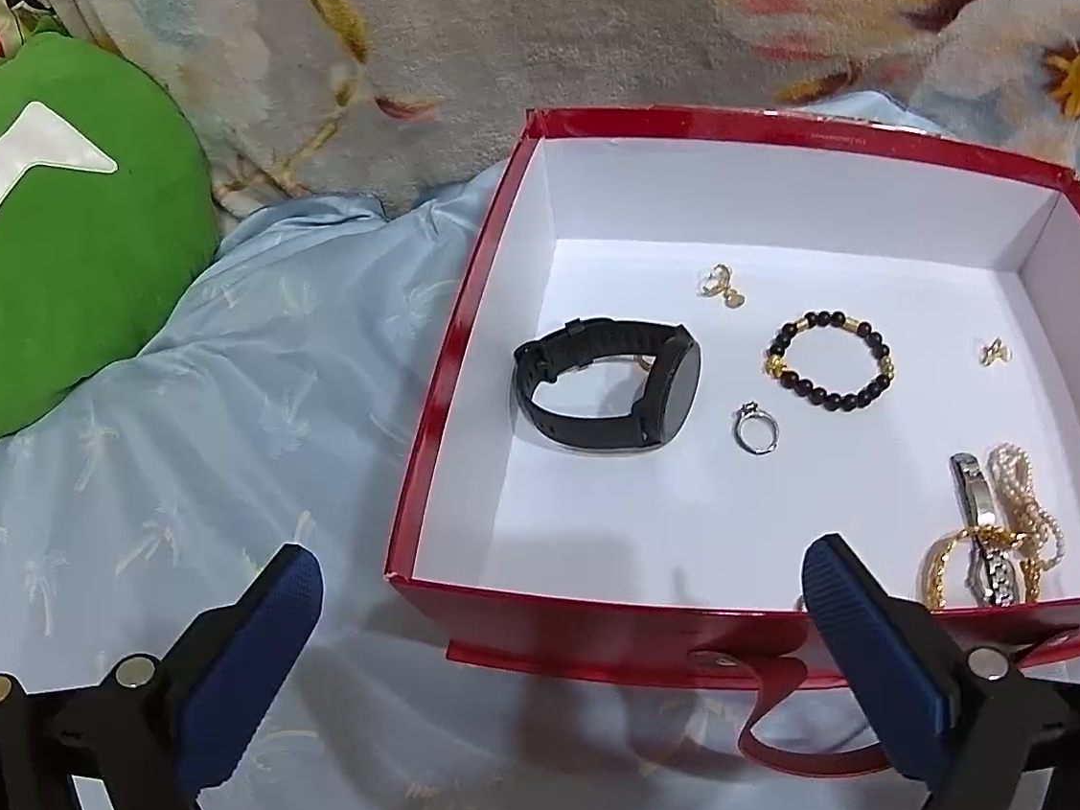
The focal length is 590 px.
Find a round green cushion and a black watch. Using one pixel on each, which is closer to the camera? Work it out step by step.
Round green cushion: pixel (80, 265), depth: about 30.6 cm
Black watch: pixel (581, 342), depth: about 26.9 cm
Comparison: 26.9 < 30.6
Answer: black watch
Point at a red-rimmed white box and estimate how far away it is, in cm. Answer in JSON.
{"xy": [654, 567], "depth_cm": 22.4}
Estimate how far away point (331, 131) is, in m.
0.363
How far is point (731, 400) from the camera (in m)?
0.267
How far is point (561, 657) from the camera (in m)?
0.186
